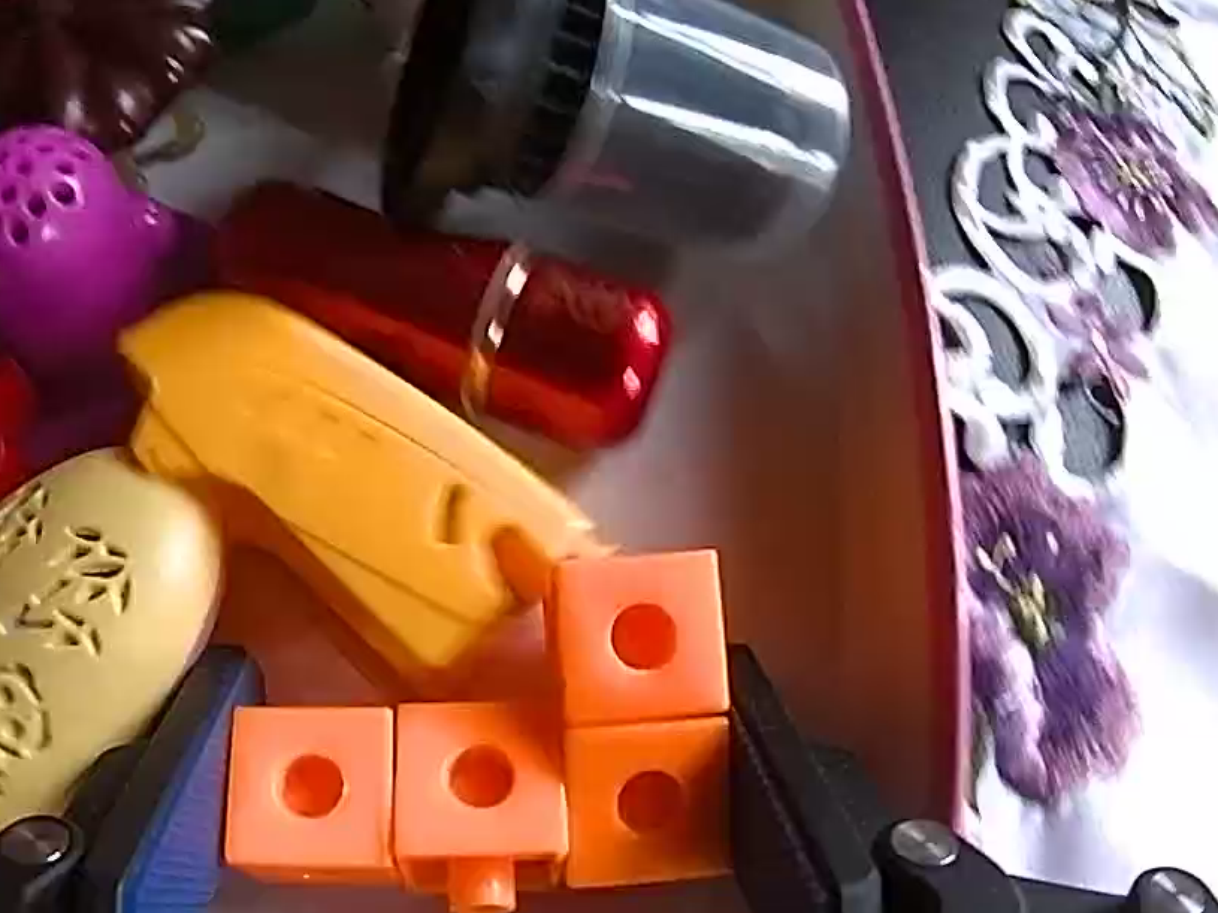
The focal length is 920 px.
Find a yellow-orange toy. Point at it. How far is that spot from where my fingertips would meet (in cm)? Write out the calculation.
Where the fingertips would meet: pixel (481, 670), depth ≈ 12.9 cm
Yellow-orange toy: pixel (344, 471), depth ≈ 11.4 cm
Ahead = object depth - fingertip depth = 11.4 - 12.9 = -1.5 cm
Right of the fingertips ≈ -1.7 cm
Down from the fingertips ≈ -3.0 cm
Straight-line distance = √(ahead² + right² + down²) = √((-1.5)² + (-1.7)² + (-3.0)²) = 3.8 cm
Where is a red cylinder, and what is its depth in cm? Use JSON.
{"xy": [450, 305], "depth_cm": 12.9}
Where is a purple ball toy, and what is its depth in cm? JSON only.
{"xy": [45, 239], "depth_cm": 12.0}
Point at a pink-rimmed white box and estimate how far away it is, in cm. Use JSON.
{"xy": [919, 329], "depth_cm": 12.3}
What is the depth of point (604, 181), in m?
0.129
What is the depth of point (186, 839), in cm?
8.5
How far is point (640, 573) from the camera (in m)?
0.108
